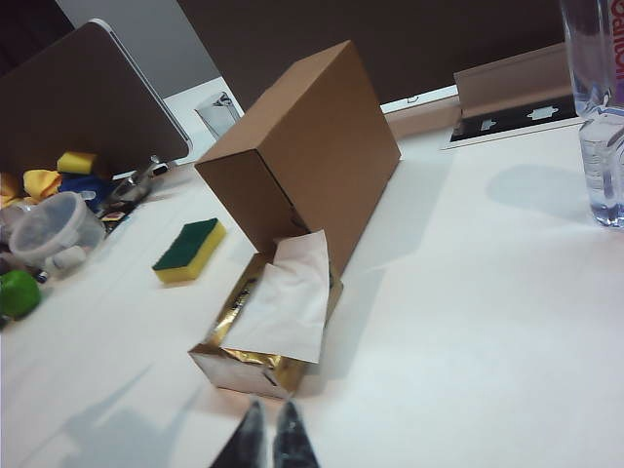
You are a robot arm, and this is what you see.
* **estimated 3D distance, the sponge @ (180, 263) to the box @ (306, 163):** 0.279 metres
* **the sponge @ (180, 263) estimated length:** 0.119 metres
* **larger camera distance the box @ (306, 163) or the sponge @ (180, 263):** the sponge
